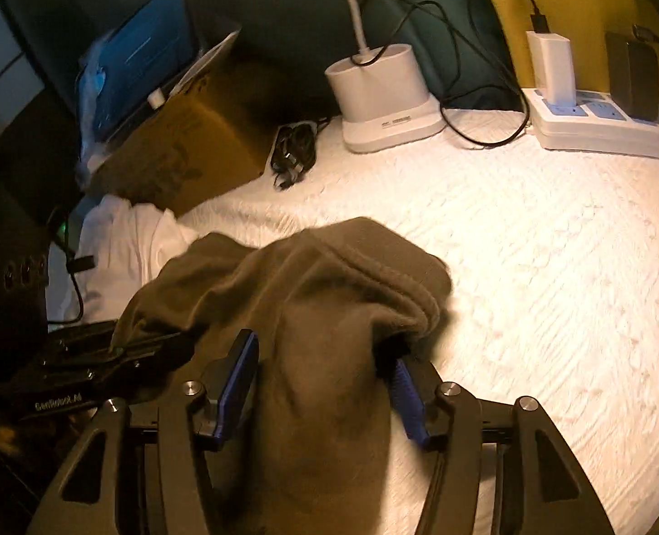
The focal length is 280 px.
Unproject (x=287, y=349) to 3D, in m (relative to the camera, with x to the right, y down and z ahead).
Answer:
(-0.017, 0.034, 0.112)

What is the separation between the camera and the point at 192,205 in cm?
31.7

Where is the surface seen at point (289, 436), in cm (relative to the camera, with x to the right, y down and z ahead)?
(-1.5, 6.7, 9.5)

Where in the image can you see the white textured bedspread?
[549,260]

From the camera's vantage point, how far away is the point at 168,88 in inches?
7.62

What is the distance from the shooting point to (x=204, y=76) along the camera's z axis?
0.201m

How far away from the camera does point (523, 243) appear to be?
12.3 cm

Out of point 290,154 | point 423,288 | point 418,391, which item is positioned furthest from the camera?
point 290,154

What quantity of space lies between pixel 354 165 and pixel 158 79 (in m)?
0.221

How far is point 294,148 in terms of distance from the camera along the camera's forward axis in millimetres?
251

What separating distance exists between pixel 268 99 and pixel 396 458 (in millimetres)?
385

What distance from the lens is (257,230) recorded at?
8.95 inches

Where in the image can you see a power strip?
(605,122)

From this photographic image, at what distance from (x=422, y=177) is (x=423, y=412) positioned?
16.3 centimetres

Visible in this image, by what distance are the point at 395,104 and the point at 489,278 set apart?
19.6 centimetres

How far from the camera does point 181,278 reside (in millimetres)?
160

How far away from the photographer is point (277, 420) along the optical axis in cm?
10.1

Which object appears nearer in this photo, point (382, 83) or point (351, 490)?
point (351, 490)

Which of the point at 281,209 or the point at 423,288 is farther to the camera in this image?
the point at 281,209
